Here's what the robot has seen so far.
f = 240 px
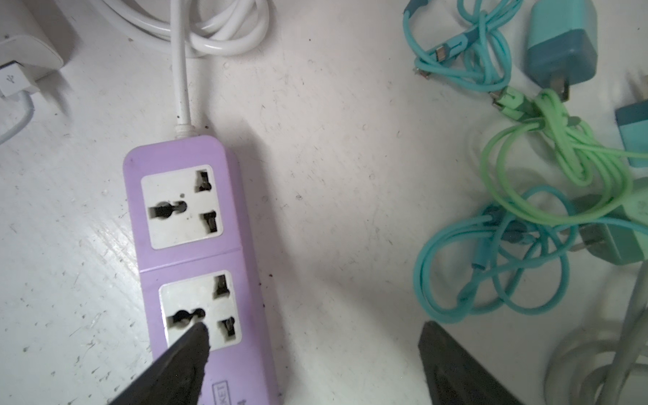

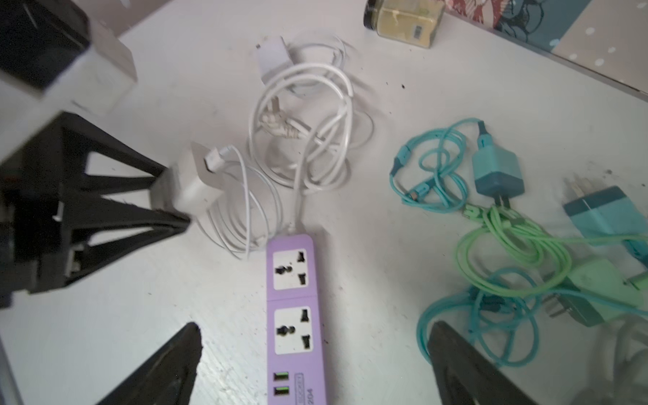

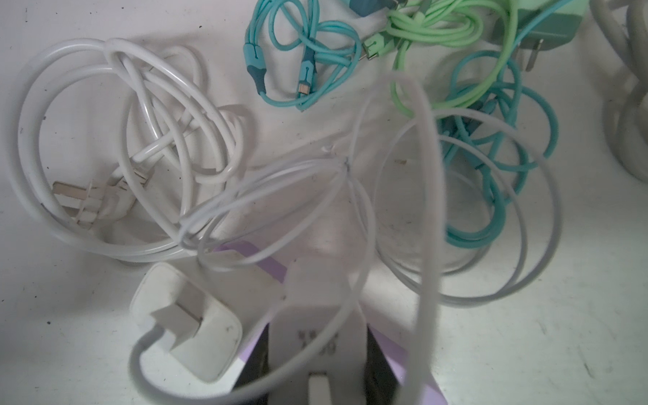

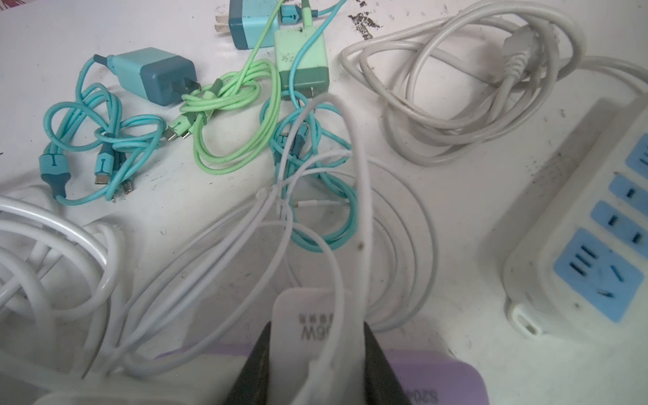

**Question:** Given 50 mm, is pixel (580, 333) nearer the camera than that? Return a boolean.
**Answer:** false

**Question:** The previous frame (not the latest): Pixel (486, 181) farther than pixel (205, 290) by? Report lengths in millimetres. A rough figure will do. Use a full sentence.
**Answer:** Pixel (486, 181) is more remote from the camera than pixel (205, 290) by 58 mm.

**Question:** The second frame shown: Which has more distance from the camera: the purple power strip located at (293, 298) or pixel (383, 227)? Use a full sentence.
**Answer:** Of the pair pixel (383, 227) and the purple power strip located at (293, 298), the one farther out is pixel (383, 227).

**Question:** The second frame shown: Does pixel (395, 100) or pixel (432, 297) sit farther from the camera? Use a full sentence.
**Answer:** When pixel (395, 100) and pixel (432, 297) are compared by camera distance, the farther is pixel (395, 100).

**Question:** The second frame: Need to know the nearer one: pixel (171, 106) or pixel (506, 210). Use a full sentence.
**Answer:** Of pixel (171, 106) and pixel (506, 210), the camera is closer to pixel (506, 210).

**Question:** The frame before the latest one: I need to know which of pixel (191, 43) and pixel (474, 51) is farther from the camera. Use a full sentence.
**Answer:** Of the two, pixel (191, 43) and pixel (474, 51), the farther is pixel (191, 43).

